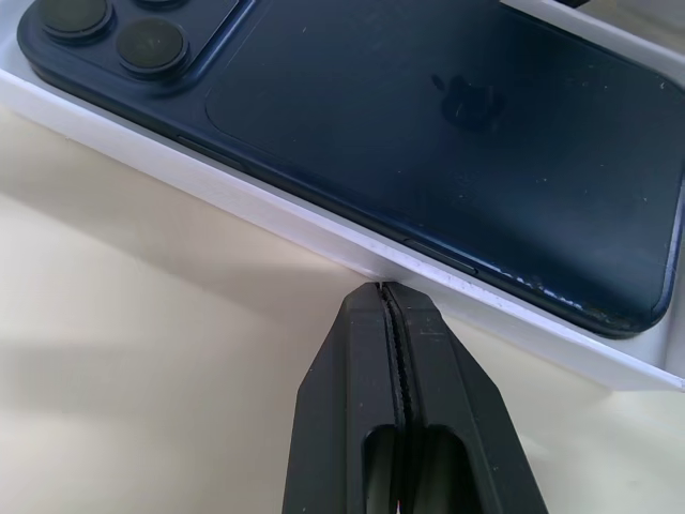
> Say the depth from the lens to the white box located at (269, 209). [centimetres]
The camera is 9.3 cm from the white box located at (269, 209).
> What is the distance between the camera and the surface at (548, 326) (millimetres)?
I'd estimate 87 mm.
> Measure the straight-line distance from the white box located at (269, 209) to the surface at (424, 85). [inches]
Approximately 1.9 in.
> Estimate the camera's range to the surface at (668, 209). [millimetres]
Roughly 97 mm from the viewpoint.
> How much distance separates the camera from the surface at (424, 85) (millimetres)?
Its depth is about 100 mm.
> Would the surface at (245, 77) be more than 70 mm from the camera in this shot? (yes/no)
Yes
